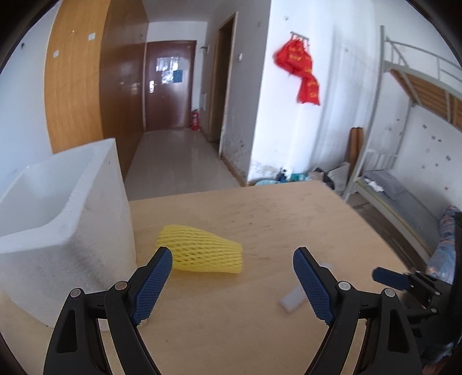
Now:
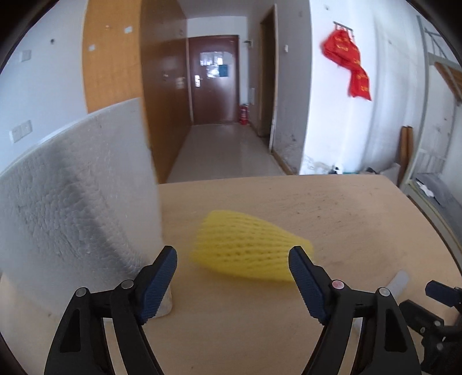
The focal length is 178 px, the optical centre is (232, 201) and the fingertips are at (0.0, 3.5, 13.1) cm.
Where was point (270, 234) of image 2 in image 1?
[208, 240]
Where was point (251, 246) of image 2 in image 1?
[194, 249]
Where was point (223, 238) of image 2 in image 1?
[174, 245]
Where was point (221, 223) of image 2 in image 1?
[172, 235]
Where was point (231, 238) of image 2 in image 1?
[180, 245]
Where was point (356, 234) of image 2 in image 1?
[284, 235]
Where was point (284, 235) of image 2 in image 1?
[219, 240]
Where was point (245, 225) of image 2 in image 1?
[189, 235]
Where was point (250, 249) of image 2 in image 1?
[193, 251]
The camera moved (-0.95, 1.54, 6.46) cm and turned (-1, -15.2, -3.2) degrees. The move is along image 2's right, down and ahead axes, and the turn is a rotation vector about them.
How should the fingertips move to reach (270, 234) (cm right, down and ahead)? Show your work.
Match in image 1: (208, 240)
Lens distortion: too large to triangulate
Depth by eye ≈ 16.0 cm
Right of the camera ≈ 3.6 cm
Down from the camera ≈ 3.1 cm
From the fingertips = (right, down, depth) − fingertips = (3.6, 3.1, 16.0) − (0.0, 3.5, 13.1) = (3.6, -0.4, 2.9) cm
Would closing now pinch that exact spot? no
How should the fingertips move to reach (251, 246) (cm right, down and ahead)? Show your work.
Match in image 1: (194, 249)
Lens distortion: too large to triangulate
Depth by eye ≈ 15.1 cm
Right of the camera ≈ 1.7 cm
Down from the camera ≈ 4.0 cm
From the fingertips = (right, down, depth) − fingertips = (1.7, 4.0, 15.1) − (0.0, 3.5, 13.1) = (1.7, 0.5, 2.0) cm
Would closing now pinch that exact spot? no
